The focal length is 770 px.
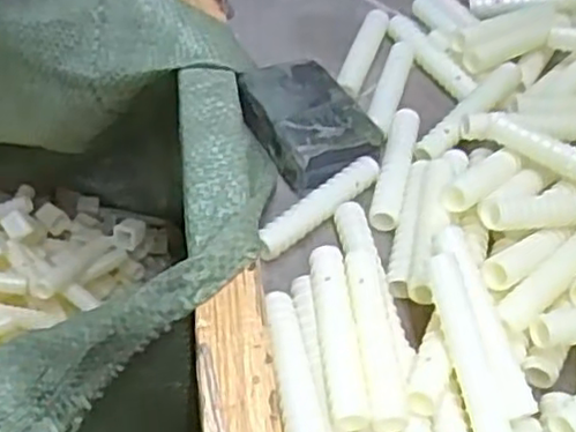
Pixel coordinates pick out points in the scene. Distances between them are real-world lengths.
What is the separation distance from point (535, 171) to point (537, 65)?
0.106m

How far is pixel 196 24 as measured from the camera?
407 millimetres

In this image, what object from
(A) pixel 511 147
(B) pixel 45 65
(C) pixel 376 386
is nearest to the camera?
(C) pixel 376 386

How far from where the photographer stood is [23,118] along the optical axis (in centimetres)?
50.7

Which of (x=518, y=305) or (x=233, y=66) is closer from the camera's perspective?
(x=518, y=305)

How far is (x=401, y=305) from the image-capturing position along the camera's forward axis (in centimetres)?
34.6

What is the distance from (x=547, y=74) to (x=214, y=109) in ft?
0.671

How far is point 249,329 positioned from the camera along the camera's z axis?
0.985 ft

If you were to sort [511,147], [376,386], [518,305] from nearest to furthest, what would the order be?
1. [376,386]
2. [518,305]
3. [511,147]

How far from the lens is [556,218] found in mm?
356

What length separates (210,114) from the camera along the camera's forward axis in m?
0.373

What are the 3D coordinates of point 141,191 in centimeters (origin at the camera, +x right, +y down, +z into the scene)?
(-14.9, -2.5, 77.9)

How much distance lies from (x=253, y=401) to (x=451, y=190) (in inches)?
5.28

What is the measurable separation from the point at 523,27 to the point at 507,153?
110mm

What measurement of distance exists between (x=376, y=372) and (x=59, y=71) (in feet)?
0.846

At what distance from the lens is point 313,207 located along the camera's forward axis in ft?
1.193

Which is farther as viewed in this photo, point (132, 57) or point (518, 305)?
point (132, 57)

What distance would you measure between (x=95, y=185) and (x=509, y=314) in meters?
0.518

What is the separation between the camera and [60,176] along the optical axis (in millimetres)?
744

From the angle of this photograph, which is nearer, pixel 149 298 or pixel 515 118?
pixel 149 298

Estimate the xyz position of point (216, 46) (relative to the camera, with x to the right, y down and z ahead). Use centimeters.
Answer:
(-3.7, -8.8, 40.1)

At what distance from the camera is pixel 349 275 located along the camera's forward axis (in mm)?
323

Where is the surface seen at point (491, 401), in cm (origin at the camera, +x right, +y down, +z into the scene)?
(7.7, 7.1, 29.5)
